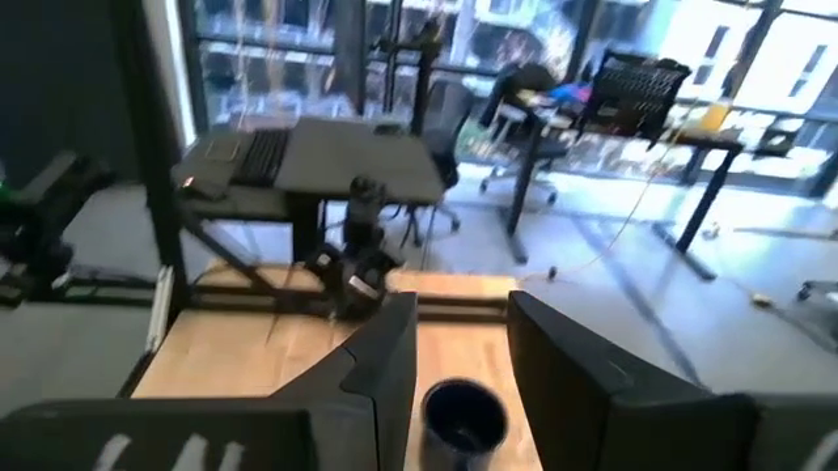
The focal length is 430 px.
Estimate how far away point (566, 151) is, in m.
3.721
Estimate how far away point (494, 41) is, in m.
3.625
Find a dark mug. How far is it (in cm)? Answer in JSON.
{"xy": [464, 414], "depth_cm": 53.3}
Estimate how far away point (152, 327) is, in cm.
79.3
